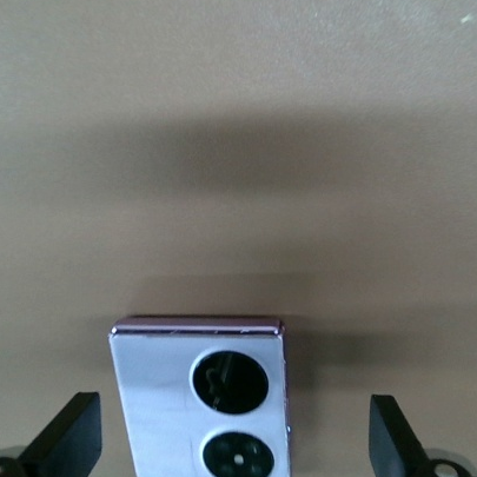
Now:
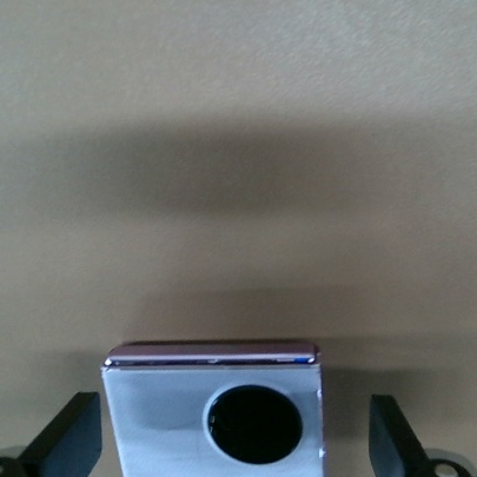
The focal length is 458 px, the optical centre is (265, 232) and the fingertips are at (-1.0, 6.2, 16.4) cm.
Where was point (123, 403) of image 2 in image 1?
[125, 363]
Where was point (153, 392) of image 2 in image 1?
[150, 355]
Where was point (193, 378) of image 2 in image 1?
[182, 344]
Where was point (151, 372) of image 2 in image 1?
[148, 339]
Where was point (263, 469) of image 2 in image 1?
[237, 418]
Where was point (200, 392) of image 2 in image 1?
[187, 356]
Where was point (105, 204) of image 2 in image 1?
[113, 189]
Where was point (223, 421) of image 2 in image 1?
[205, 379]
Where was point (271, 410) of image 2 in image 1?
[243, 371]
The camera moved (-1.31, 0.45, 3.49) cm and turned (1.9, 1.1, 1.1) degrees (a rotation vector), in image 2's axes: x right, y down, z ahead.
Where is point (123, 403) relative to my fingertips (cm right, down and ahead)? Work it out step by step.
Same point in image 1: (125, 363)
Lens distortion: small
With the camera's turn undone = (125, 363) rotated by (-1.9, -1.1, -1.1) degrees = (117, 383)
Shift in y = 383 - 403 = -20 px
Pixels from centre = 383 - 232 = 151 px
Depth = (focal length * move down - pixels from centre * move ahead) / shift = (458 * 0.45 - 151 * 3.49) / (-20) = (206.1 - 526.99) / (-20) = -320.89 / (-20) = 16.0 cm
Right of the camera = (x - centre x) * depth / focal length = (123 - 265) * 16.0 / 458 = -5.0 cm
Down from the camera = (y - centre y) * depth / focal length = (403 - 232) * 16.0 / 458 = 6.0 cm
From the fingertips = (right, down, depth) - fingertips = (-5.0, 6.0, 16.0) - (-1.0, 6.2, 16.4) = (-4.0, -0.2, -0.4) cm
Between the fingers? maybe
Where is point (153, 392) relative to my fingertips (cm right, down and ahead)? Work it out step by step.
Same point in image 1: (150, 355)
Lens distortion: small
With the camera's turn undone = (150, 355) rotated by (-1.9, -1.1, -1.1) degrees = (142, 374)
Shift in y = 374 - 392 = -18 px
Pixels from centre = 374 - 232 = 142 px
Depth = (focal length * move down - pixels from centre * move ahead) / shift = (458 * 0.45 - 142 * 3.49) / (-18) = (206.1 - 495.58) / (-18) = -289.48 / (-18) = 16.1 cm
Right of the camera = (x - centre x) * depth / focal length = (153 - 265) * 16.1 / 458 = -3.9 cm
Down from the camera = (y - centre y) * depth / focal length = (392 - 232) * 16.1 / 458 = 5.6 cm
From the fingertips = (right, down, depth) - fingertips = (-3.9, 5.6, 16.1) - (-1.0, 6.2, 16.4) = (-2.9, -0.6, -0.3) cm
Between the fingers? maybe
